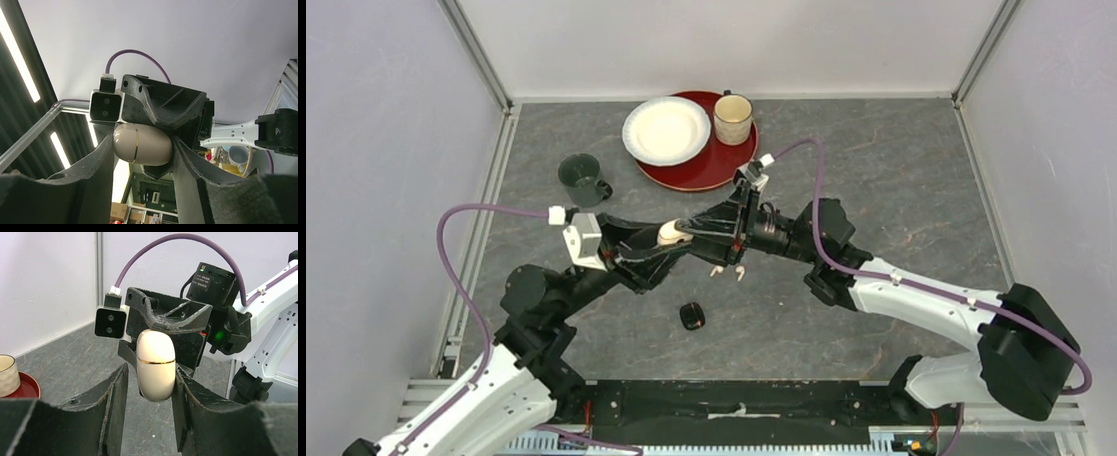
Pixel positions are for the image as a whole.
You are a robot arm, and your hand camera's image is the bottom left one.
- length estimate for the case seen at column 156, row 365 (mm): 45
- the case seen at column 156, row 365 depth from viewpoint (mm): 109
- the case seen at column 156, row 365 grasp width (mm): 24
